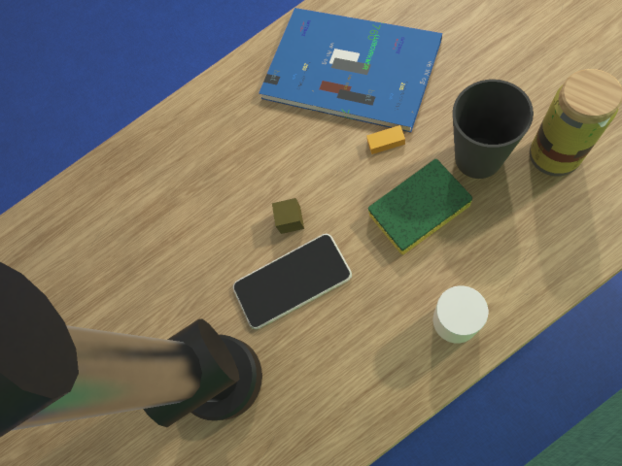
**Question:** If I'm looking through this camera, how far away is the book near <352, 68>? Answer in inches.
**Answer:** 28.7 in.

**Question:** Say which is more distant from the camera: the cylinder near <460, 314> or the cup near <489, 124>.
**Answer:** The cup.

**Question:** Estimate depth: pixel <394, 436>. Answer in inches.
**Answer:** 23.1 in.

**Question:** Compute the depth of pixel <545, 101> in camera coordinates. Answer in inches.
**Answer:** 26.8 in.

